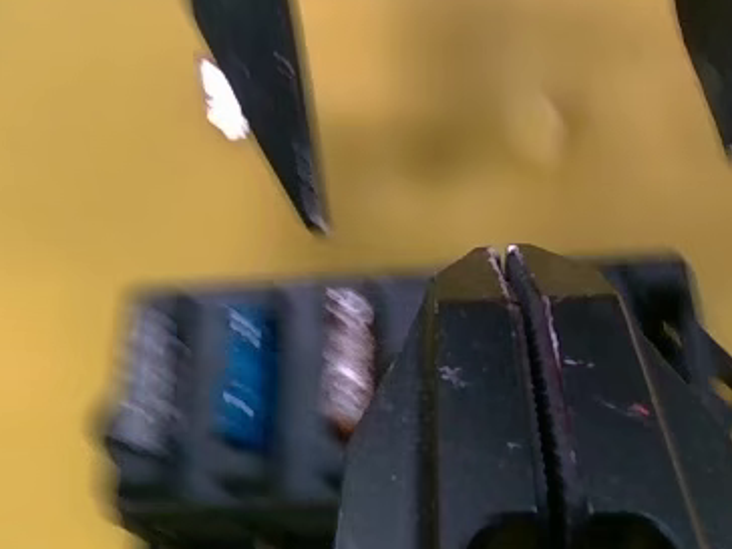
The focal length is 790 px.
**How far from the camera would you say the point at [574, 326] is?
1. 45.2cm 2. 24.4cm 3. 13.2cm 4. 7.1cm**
4

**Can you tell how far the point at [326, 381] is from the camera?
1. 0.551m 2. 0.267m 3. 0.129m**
3

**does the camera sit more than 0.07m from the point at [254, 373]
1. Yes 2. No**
1

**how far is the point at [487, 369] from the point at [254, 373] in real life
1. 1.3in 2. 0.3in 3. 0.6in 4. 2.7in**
4

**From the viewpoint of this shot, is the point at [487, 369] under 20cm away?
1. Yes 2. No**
1

